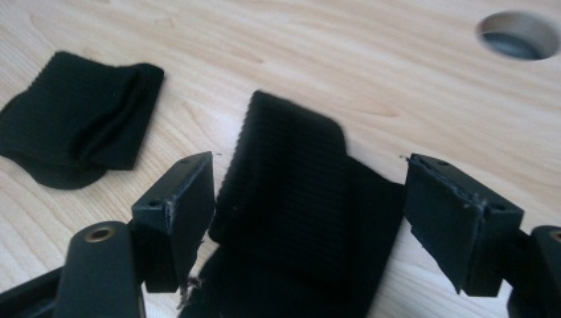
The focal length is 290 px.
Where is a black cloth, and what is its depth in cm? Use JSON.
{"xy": [74, 121], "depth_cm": 16.2}
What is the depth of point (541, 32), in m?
0.19
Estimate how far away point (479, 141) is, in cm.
15.7
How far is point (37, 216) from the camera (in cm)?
16.4
